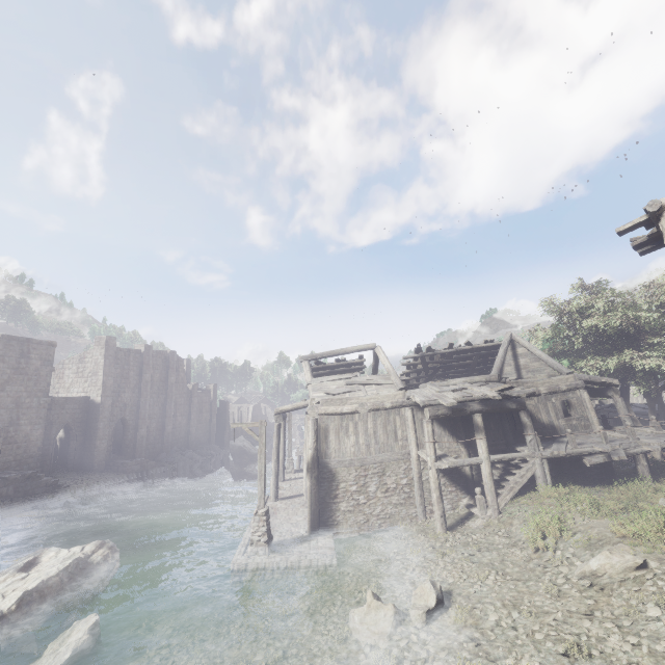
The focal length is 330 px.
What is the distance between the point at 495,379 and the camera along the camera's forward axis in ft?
55.2

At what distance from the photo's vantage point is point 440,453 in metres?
15.4

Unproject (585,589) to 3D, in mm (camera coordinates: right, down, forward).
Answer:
(6284, 6387, 8258)

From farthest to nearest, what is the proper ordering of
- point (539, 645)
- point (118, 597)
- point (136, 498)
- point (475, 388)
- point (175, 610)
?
point (136, 498) → point (475, 388) → point (118, 597) → point (175, 610) → point (539, 645)

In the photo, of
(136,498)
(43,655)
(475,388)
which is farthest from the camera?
(136,498)

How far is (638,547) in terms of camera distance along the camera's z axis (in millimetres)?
8734

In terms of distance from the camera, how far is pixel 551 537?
34.5 feet

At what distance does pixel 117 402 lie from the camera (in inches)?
1341

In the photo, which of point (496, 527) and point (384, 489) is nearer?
point (496, 527)

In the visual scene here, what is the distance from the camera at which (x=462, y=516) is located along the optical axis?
15.0m

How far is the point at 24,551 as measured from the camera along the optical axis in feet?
52.2

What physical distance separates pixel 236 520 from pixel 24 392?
19517mm

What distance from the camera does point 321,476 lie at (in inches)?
624

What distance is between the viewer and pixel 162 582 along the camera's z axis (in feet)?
42.4

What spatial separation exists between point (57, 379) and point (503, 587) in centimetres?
4055

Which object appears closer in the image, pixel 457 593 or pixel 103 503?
pixel 457 593

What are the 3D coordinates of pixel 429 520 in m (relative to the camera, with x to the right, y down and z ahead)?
(4.53, 8.74, 15.49)

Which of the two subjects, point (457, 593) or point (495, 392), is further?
point (495, 392)

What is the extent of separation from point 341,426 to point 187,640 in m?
9.34

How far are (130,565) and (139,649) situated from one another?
668cm

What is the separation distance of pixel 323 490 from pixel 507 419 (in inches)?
391

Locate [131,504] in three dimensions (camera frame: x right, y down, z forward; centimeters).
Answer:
(-1452, 1242, 2402)

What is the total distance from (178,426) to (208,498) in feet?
65.6
